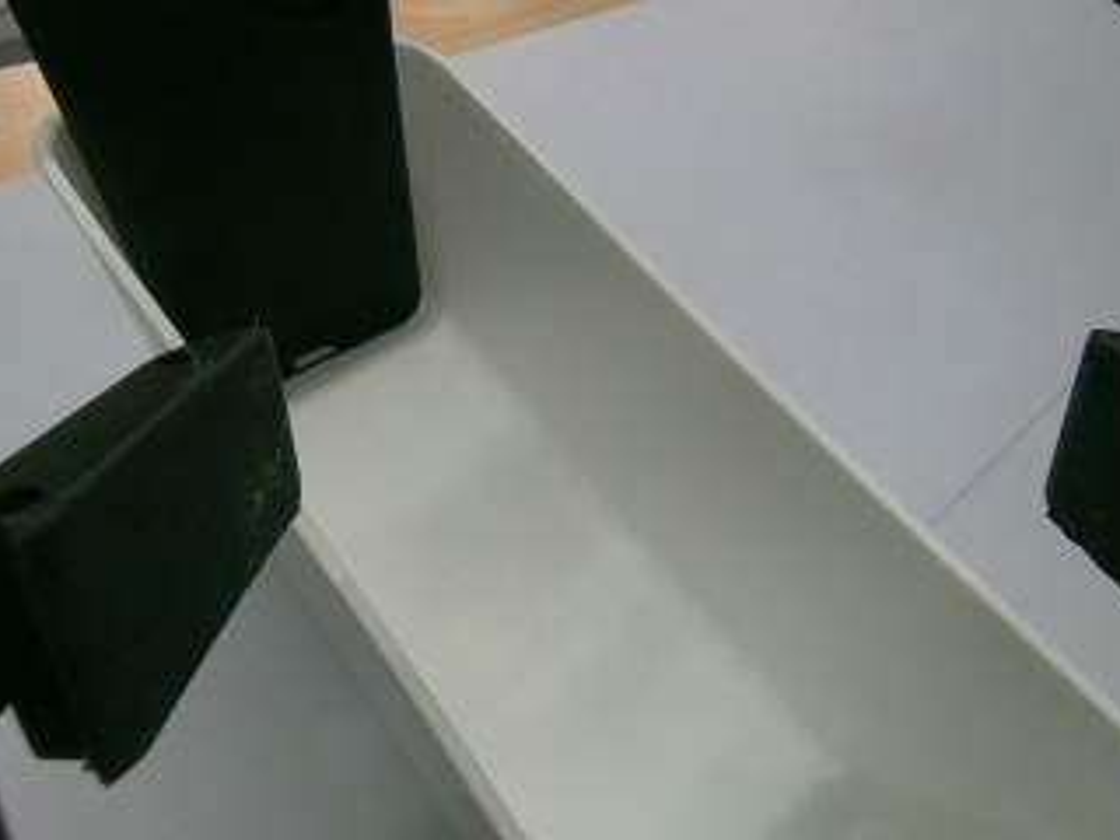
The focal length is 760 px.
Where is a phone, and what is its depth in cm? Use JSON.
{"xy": [229, 96], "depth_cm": 17.6}
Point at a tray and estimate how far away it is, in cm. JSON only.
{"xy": [670, 642], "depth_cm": 22.0}
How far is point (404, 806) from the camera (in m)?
0.188
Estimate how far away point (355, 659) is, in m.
0.172
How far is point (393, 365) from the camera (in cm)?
25.5
